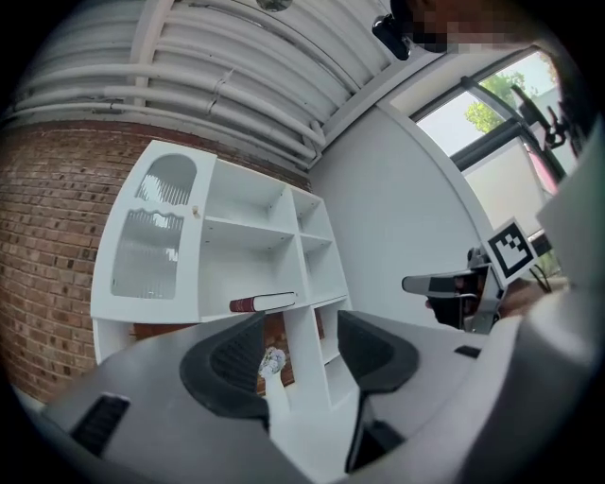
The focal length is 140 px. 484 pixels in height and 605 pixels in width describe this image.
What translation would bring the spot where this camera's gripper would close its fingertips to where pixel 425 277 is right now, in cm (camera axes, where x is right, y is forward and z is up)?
(16.0, 4.4, 0.4)

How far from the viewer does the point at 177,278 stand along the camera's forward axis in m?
0.30

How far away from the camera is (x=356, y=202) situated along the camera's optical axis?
1.16 metres

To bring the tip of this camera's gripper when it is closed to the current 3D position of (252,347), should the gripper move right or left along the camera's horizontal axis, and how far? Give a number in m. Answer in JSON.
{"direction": "left", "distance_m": 0.044}

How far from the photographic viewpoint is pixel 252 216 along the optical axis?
0.85m

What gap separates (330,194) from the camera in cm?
140.2

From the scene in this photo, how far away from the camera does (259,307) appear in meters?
0.38

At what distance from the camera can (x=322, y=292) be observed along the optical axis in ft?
2.83

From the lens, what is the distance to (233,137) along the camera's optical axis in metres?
1.06

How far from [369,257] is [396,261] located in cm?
20.9

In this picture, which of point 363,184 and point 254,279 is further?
point 363,184

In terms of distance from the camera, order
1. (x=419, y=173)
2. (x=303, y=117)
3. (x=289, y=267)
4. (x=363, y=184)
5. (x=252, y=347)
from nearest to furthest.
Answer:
(x=252, y=347) → (x=289, y=267) → (x=419, y=173) → (x=363, y=184) → (x=303, y=117)

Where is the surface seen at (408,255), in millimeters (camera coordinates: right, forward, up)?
(697, 798, -95)

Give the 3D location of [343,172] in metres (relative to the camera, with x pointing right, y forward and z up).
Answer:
(0.414, 1.299, 0.681)

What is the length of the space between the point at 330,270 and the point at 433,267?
641mm

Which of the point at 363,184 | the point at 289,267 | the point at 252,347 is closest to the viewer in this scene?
the point at 252,347

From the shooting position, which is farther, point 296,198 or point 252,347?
point 296,198

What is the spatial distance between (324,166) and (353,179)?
1.534ft

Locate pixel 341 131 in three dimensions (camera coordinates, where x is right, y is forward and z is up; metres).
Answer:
(0.432, 1.288, 1.184)

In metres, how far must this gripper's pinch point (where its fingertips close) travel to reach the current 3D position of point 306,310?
0.53

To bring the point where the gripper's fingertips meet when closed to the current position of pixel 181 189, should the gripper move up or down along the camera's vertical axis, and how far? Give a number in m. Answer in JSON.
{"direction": "up", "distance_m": 0.233}

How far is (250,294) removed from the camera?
2.170ft

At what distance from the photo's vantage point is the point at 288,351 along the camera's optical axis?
67.5cm

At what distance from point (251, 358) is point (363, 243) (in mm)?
1124

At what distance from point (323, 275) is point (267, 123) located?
58.77 inches

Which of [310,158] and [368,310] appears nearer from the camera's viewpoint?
[368,310]

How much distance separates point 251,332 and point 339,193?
139.5cm
